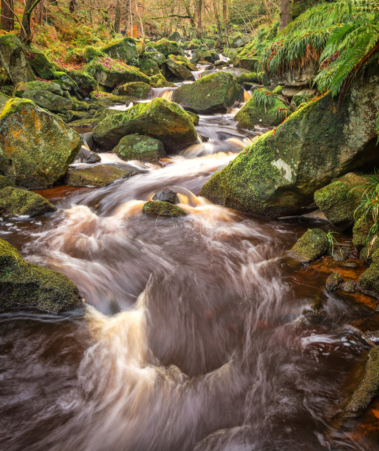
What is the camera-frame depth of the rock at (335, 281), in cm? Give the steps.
Edges: (334, 272), (334, 290)
Actual span parallel to the image plane ≈ 21.0 cm
Span in pixels = 290 - 272 = 18 px
Focal length ≈ 280 px
Depth = focal length · actual span / span in pixels = 280 · 21.0 / 18 = 326.7 cm
